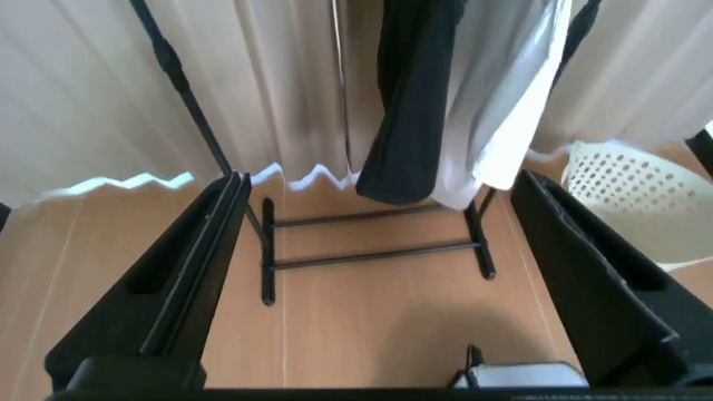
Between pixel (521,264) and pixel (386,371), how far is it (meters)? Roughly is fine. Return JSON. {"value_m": 0.6}
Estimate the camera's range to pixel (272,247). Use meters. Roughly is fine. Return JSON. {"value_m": 1.4}
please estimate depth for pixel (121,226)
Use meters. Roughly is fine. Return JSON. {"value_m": 1.4}
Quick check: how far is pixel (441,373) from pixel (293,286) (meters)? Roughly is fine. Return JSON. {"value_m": 0.6}
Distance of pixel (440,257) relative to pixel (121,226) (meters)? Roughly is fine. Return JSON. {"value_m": 1.2}
